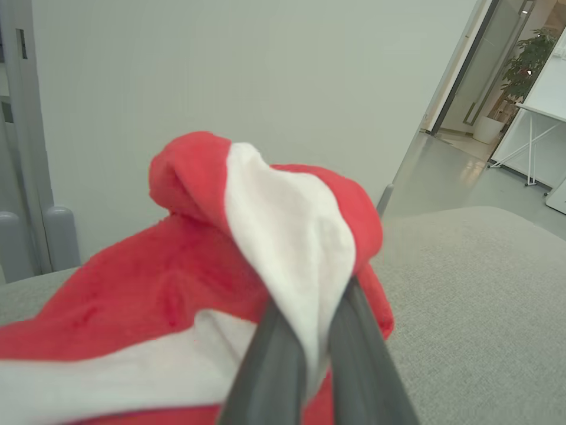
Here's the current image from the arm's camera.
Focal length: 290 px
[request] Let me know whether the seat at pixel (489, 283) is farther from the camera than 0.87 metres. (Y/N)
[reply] N
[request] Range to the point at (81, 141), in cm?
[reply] 46.7 centimetres
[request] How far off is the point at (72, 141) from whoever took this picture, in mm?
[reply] 460 millimetres
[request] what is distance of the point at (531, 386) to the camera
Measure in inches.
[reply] 9.5 inches
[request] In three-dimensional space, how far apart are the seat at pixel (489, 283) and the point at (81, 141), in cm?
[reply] 64.1 centimetres
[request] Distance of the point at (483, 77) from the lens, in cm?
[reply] 365.0 centimetres
